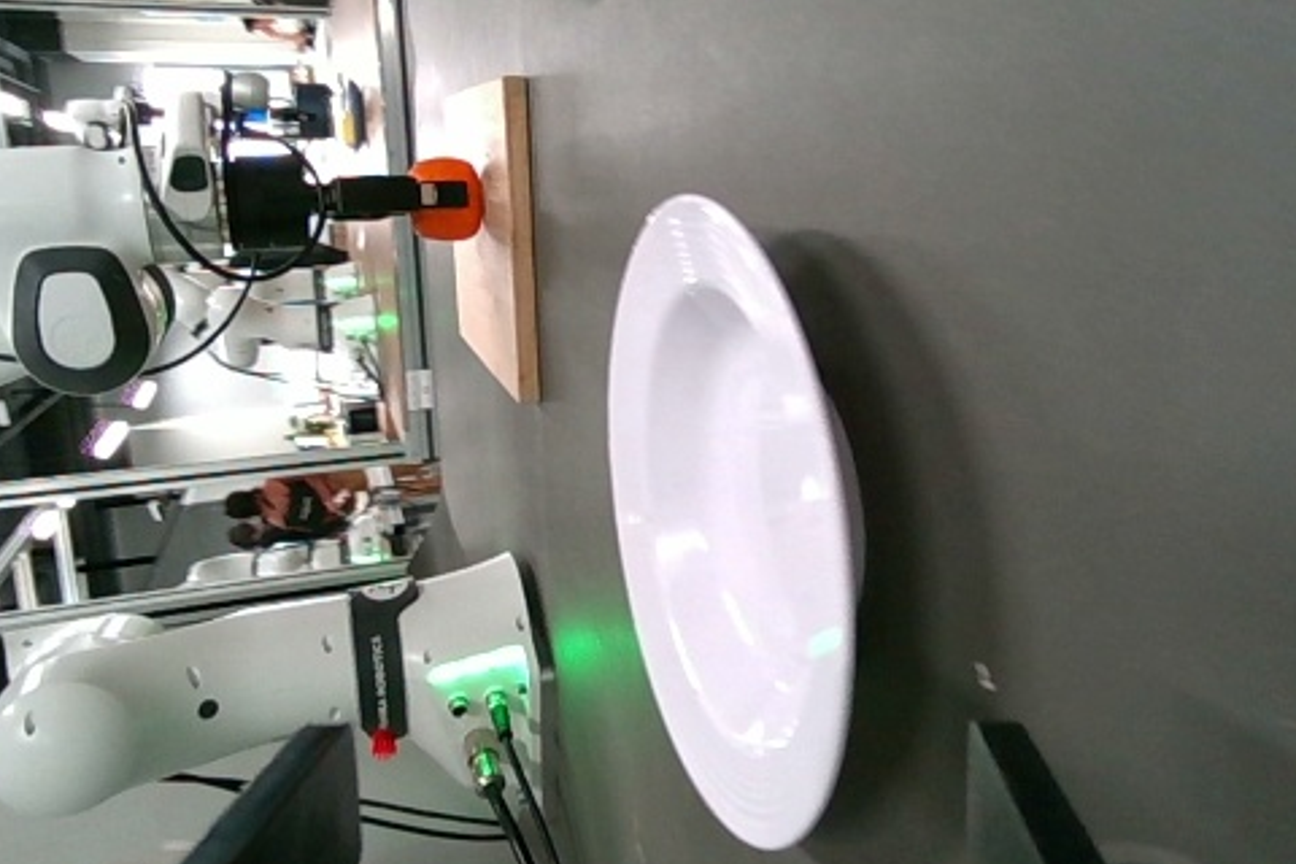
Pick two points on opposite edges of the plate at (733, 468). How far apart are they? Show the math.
Actual span ≈ 20.5 cm
Opposite edges: (688, 195), (788, 846)
Apparent span = √((788 − 688)² + (846 − 195)²) = 659 px
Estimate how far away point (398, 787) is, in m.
0.95
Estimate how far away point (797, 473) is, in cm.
33.9
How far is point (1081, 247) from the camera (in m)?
0.22
